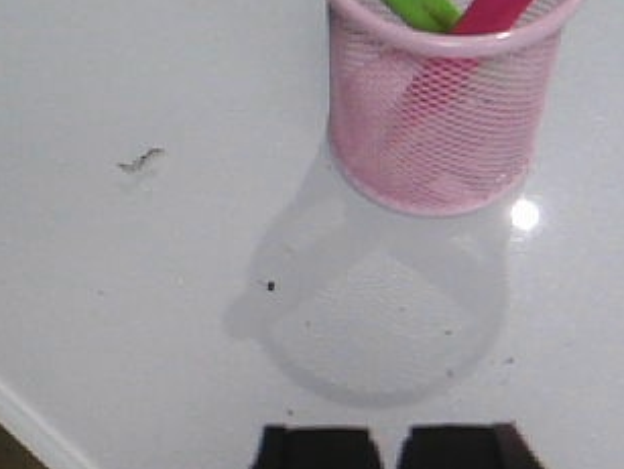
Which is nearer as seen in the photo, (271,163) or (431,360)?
(431,360)

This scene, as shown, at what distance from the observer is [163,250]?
37.0 cm

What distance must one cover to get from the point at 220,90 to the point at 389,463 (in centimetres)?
16.7

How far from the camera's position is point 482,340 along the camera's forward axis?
1.138 feet

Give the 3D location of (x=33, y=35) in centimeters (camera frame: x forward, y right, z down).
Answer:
(42.5, -11.5, -8.3)

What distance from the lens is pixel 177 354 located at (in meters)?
0.35

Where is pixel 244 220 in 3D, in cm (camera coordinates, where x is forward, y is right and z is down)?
(37.5, -2.5, -0.5)

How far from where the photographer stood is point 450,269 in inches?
14.25

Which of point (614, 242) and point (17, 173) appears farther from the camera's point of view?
point (17, 173)

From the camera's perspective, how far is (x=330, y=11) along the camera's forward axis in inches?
12.19

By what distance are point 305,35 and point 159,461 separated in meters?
0.19

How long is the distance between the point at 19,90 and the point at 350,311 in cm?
16.5

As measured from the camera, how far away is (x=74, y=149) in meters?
0.39

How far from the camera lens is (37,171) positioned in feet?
1.28

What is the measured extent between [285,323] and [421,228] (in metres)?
0.06

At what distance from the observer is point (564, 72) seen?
40.7cm

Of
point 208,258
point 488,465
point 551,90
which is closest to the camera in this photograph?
point 488,465

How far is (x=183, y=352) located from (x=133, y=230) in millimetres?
54

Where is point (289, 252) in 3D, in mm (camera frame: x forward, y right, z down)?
(368, -8, 7)

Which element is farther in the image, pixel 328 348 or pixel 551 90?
pixel 551 90

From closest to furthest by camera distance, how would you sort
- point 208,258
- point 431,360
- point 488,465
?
point 488,465 → point 431,360 → point 208,258

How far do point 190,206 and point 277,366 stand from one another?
0.07 metres

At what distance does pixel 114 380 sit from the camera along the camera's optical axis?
345 millimetres
